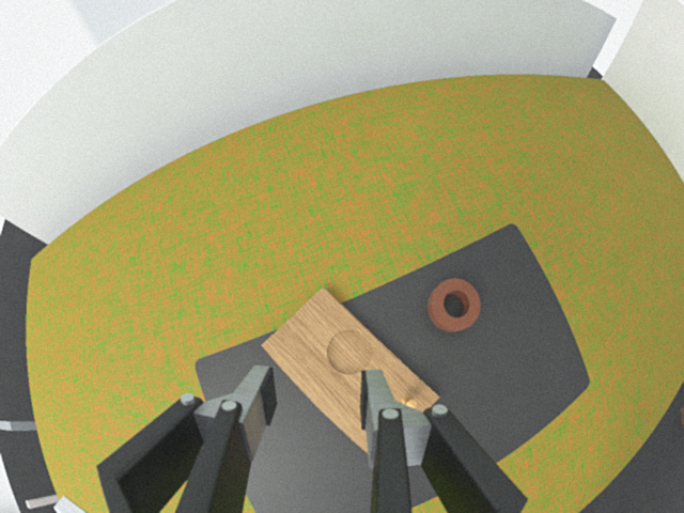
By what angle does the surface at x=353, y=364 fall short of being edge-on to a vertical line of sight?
90°
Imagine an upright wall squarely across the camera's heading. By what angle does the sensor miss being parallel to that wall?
69°
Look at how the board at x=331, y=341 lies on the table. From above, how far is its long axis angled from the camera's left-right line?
46°
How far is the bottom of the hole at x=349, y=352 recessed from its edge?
0.5 centimeters
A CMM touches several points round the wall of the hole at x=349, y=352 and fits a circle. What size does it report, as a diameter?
4.9 centimeters
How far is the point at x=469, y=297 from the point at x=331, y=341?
16.4 centimeters
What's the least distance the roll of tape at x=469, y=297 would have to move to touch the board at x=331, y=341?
5.8 centimeters
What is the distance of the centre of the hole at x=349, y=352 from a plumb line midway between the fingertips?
1.9 centimeters
